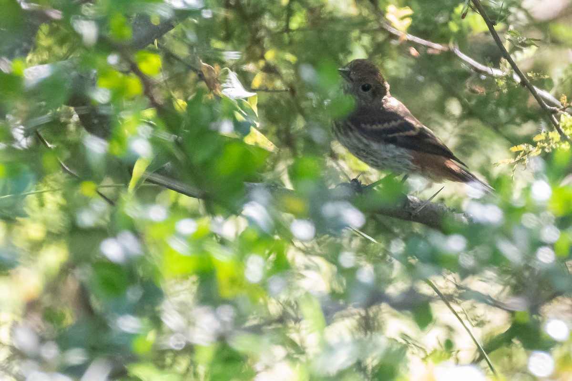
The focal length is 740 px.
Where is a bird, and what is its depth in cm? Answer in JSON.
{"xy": [393, 132], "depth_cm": 59.6}
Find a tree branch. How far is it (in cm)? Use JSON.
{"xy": [395, 211], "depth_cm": 45.3}
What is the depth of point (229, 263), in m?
0.299
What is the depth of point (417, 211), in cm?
47.8
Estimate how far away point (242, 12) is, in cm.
54.6
